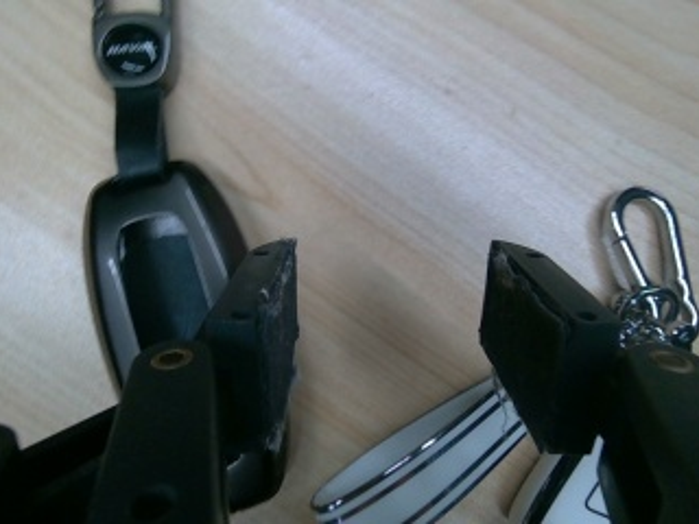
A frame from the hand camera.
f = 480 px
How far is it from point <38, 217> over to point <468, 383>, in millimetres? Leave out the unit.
127
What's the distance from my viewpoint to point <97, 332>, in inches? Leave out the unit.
5
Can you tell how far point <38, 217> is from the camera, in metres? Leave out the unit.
0.13
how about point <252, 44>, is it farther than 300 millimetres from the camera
no
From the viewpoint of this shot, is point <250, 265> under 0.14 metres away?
yes
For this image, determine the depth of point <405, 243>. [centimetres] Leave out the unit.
13
